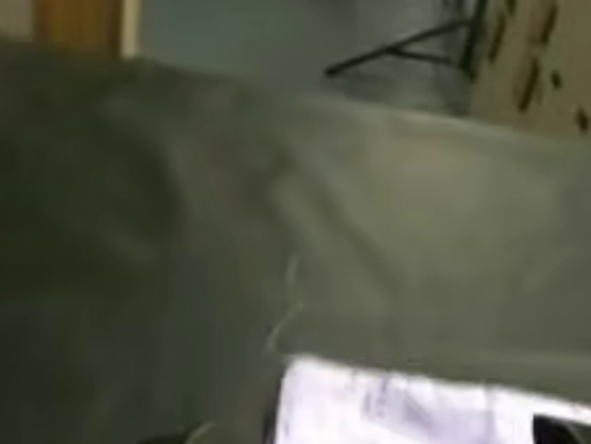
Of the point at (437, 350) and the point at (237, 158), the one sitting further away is the point at (237, 158).
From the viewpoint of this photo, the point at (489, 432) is 29.9cm away.
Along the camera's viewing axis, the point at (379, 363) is 32.2cm out.
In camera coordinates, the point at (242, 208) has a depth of 38.6cm.
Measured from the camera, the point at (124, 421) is 28.1cm away.
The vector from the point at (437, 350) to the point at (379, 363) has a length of 2.6cm.
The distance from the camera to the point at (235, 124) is 44.5cm.
